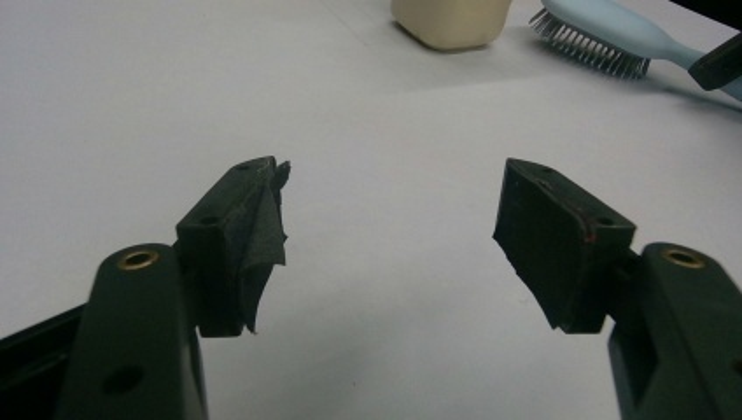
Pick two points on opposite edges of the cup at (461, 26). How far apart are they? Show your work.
Real size ≈ 8.6 cm
Opposite edges: (399, 26), (503, 26)
Apparent size = 503 - 399 = 104 px
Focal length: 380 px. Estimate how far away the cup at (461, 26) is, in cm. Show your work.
Depth = focal length * real size / apparent size = 380 * 8.6 / 104 = 31.4 cm
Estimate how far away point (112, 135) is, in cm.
18.7
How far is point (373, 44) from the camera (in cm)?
30.7
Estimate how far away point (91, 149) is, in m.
0.179
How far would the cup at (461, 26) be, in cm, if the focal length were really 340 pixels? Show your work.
Depth = focal length * real size / apparent size = 340 * 8.6 / 104 = 28.1 cm
